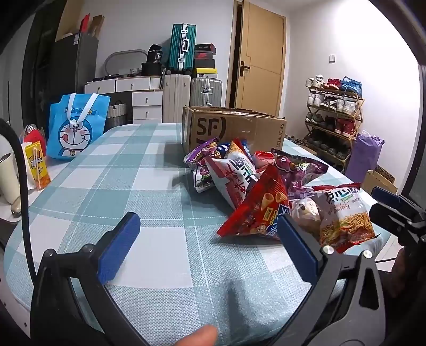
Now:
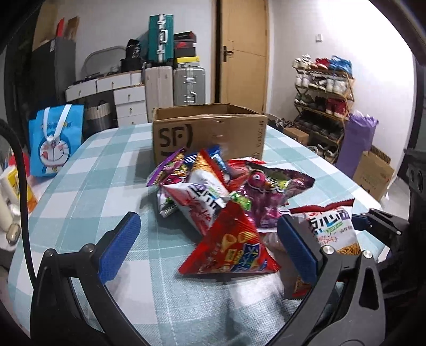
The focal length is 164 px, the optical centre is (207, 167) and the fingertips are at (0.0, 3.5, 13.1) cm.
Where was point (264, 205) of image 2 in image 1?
[290, 181]
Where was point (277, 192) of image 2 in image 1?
[300, 169]
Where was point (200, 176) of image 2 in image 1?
[237, 156]
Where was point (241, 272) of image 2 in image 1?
[273, 235]
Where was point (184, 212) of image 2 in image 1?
[220, 187]
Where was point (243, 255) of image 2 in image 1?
[277, 215]
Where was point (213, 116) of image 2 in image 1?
[244, 114]
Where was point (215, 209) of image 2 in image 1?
[249, 182]
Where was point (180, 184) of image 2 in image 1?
[220, 159]
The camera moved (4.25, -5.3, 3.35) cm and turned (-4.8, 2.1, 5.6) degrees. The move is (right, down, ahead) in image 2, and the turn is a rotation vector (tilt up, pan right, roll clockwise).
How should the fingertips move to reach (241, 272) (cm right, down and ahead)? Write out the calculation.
Same point in image 1: (273, 235)
Lens distortion: too large to triangulate
Estimated depth ≈ 14.3 cm
Right of the camera ≈ 3.6 cm
Down from the camera ≈ 11.0 cm
From the fingertips = (right, down, depth) − fingertips = (3.6, 11.0, 14.3) − (0.0, 3.5, 13.1) = (3.6, 7.5, 1.2) cm
Is that point where the fingertips would close? no
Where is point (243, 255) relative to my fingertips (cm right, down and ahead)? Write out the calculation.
Same point in image 1: (277, 215)
Lens distortion: too large to triangulate
Estimated depth ≈ 13.6 cm
Right of the camera ≈ 3.3 cm
Down from the camera ≈ 8.3 cm
From the fingertips = (right, down, depth) − fingertips = (3.3, 8.3, 13.6) − (0.0, 3.5, 13.1) = (3.3, 4.8, 0.5) cm
Is that point where the fingertips would close? no
